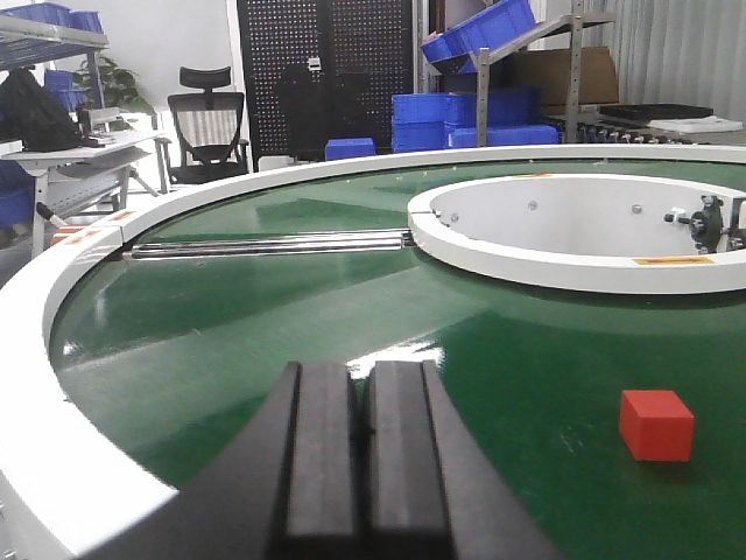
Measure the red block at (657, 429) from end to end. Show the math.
True span ≈ 4.7 cm
Edge pixels: (657, 390), (657, 460)
Apparent span = 460 - 390 = 70 px
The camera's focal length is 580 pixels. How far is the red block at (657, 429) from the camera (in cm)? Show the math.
Depth = focal length · true span / apparent span = 580 · 4.7 / 70 = 38.9 cm
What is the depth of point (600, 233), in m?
1.177
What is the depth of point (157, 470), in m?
0.408
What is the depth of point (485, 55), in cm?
237.9
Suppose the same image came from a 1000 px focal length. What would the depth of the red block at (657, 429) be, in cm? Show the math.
Depth = focal length · true span / apparent span = 1000 · 4.7 / 70 = 67.1 cm
